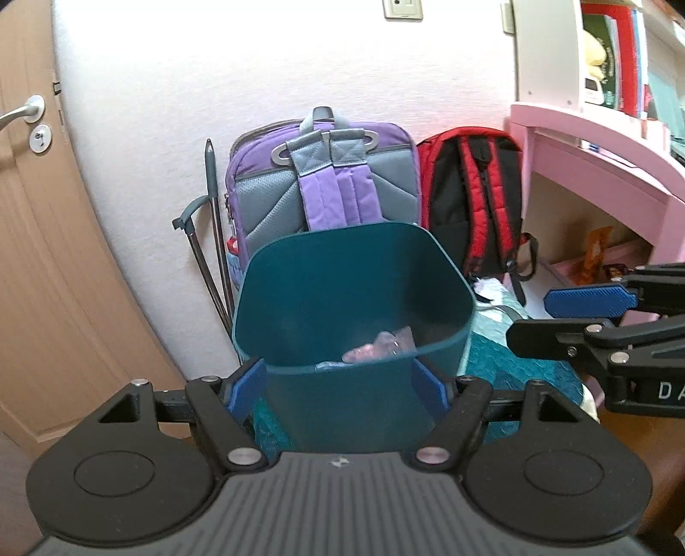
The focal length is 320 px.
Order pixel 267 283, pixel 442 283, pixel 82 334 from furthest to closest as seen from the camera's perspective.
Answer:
pixel 82 334 > pixel 267 283 > pixel 442 283

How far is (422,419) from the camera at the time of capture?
12.47 inches

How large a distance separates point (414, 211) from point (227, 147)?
0.377 meters

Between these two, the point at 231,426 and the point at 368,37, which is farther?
the point at 368,37

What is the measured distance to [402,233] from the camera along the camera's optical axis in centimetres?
41.3

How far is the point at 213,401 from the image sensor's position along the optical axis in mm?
81

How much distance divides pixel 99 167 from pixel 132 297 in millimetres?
299

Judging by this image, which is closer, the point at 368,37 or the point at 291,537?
the point at 291,537

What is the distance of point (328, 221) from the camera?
44.3 centimetres

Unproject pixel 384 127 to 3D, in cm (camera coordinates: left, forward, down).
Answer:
(-6.1, 42.6, -21.7)

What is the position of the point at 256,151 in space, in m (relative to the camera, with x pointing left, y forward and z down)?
(0.115, 0.401, -0.172)

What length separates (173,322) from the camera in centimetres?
75.4

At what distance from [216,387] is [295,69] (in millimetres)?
600

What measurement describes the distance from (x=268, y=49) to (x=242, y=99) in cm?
11.2

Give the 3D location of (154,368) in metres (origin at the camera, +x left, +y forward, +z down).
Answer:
(0.483, 0.697, 0.231)

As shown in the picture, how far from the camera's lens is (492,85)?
58.2 cm

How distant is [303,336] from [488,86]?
66.6 cm

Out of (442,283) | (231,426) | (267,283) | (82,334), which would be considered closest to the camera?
(231,426)

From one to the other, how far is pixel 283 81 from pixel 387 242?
0.379 meters

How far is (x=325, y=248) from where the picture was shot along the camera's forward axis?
0.427 meters

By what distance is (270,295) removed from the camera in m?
0.407

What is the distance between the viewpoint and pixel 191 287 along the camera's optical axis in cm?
71.4

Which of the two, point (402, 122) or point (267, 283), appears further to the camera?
point (402, 122)
